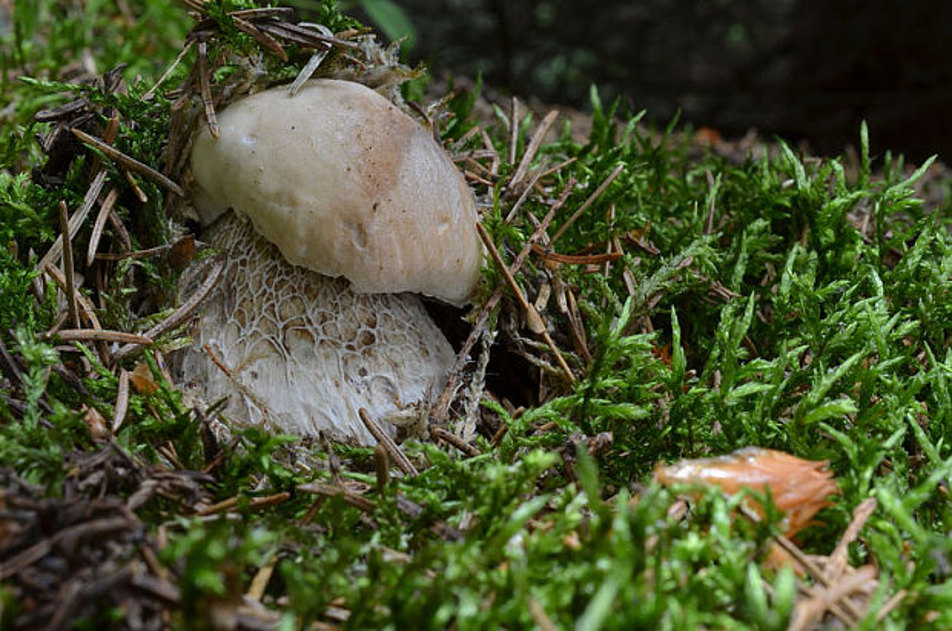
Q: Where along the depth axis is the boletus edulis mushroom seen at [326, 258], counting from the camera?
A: about 0.141 m
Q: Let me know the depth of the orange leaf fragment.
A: about 0.127 m
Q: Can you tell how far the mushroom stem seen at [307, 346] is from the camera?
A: about 0.151 m
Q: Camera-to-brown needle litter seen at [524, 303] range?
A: about 0.160 m
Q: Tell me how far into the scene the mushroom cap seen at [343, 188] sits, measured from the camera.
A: about 0.139 m
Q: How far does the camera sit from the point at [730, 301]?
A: about 0.166 m
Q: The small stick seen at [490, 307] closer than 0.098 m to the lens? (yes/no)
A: no
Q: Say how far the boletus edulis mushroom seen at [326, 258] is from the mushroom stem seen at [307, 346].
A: about 0.017 m
